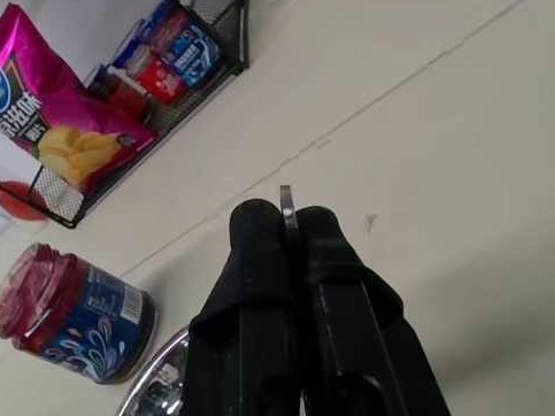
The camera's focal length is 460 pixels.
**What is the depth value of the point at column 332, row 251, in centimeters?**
7.9 cm.

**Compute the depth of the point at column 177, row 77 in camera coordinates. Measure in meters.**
0.482 m.

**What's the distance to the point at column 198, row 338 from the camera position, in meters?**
0.069 m.

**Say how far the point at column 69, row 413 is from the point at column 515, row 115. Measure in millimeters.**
313 mm.

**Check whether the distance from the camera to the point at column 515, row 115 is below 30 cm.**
Yes.

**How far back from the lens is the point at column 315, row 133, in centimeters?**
27.6 cm.

